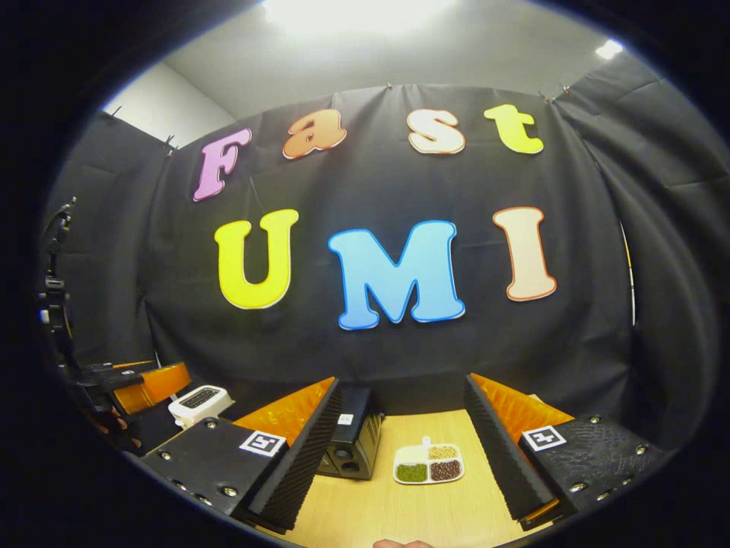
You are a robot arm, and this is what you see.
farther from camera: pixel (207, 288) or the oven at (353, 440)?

pixel (207, 288)

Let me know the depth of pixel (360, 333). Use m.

~0.623 meters

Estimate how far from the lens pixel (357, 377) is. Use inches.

~24.5 inches

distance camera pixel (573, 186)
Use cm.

~51.6 centimeters

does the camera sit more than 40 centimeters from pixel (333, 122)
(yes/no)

yes

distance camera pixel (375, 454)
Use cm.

~43.2 centimeters

